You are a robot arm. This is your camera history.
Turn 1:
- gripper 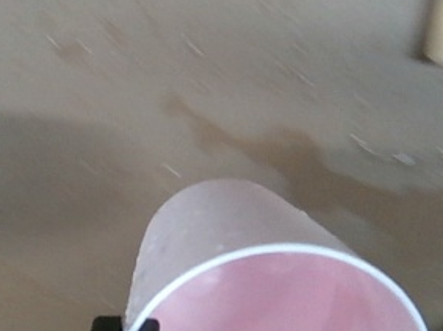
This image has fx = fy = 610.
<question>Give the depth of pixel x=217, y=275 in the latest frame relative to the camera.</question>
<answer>around 229 millimetres</answer>
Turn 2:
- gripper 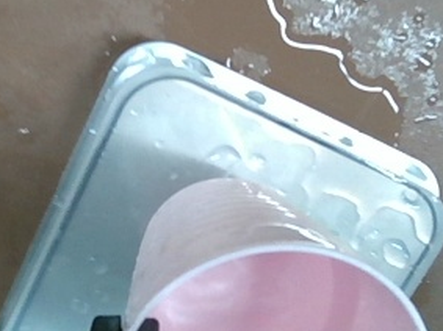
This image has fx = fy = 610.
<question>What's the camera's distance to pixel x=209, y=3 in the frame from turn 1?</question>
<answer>around 293 millimetres</answer>
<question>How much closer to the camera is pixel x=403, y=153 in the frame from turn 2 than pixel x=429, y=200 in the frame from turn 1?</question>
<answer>74 millimetres</answer>
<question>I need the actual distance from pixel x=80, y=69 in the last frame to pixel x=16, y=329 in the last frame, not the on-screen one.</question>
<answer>around 106 millimetres</answer>
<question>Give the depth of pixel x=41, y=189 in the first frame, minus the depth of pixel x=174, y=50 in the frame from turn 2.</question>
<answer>85 millimetres</answer>
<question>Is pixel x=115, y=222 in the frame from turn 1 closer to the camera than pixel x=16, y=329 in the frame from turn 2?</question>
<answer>no</answer>
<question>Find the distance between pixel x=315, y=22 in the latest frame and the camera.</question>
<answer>around 252 millimetres</answer>
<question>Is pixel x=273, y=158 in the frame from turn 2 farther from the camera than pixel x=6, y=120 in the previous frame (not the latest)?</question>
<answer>no</answer>
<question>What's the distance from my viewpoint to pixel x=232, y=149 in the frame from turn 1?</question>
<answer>around 320 millimetres</answer>
